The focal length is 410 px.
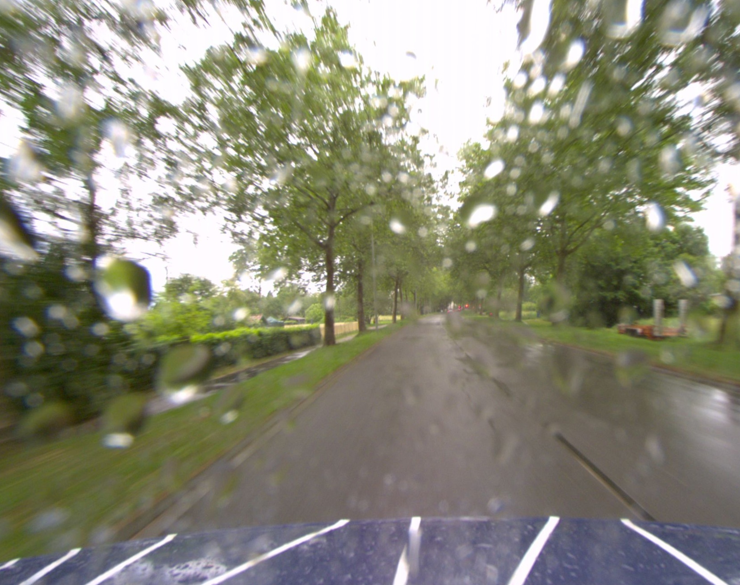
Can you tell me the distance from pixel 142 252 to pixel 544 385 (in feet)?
43.4

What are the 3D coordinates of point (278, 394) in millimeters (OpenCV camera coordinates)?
(-1799, 2081, 8454)

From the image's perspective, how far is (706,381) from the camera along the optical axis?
7.09 meters

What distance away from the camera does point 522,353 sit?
13765 millimetres

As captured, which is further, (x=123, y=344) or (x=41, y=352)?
(x=123, y=344)

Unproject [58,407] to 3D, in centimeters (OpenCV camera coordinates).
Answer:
(-838, 319, 1211)

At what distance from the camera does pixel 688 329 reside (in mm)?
21872

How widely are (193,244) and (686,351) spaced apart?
56.7 feet

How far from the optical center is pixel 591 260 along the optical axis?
117 feet

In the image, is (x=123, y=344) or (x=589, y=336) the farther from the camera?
(x=589, y=336)

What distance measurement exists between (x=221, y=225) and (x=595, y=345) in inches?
560

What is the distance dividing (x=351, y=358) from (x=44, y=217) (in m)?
12.4

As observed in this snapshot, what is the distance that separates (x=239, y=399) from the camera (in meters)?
8.47

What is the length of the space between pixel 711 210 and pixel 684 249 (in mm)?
19056

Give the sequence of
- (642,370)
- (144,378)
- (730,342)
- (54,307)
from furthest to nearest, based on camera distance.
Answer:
(144,378) > (54,307) > (730,342) > (642,370)

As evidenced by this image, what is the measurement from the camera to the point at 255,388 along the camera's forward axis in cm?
946

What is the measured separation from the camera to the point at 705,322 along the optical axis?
85.9 ft

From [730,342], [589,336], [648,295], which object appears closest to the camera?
[730,342]

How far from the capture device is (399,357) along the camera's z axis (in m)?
14.3

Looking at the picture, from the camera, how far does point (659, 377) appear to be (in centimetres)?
867

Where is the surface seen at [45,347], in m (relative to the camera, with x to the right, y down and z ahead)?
(-8.25, 1.46, 11.57)

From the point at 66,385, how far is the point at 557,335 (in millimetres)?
17396

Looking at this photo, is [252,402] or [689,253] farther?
[689,253]
